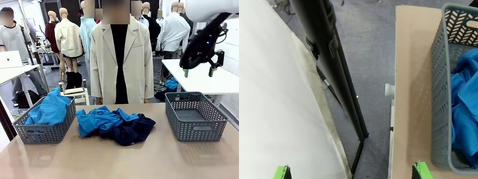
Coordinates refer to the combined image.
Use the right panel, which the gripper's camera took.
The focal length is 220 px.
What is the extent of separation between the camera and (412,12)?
0.521 m

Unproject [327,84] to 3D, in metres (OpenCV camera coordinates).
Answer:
(-0.195, -0.034, 1.406)

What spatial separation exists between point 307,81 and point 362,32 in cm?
52.4

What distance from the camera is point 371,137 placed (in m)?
1.302

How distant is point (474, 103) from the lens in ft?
1.017

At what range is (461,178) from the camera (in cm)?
39.0

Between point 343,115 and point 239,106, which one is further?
point 343,115

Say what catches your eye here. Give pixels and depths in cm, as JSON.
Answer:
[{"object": "black pole", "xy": [324, 44], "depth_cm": 22.4}, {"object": "basket", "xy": [444, 81], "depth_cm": 35.1}]

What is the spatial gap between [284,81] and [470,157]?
0.747 m

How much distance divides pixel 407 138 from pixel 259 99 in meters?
0.415

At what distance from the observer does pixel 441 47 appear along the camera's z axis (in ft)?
1.229

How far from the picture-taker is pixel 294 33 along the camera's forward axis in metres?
1.567

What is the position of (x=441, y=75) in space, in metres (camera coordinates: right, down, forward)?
(0.146, -0.026, 0.377)

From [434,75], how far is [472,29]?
13.7 cm

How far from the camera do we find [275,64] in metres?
0.858

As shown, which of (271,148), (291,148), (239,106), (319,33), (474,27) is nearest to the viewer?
(319,33)

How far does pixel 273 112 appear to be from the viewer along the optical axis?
63.5 cm
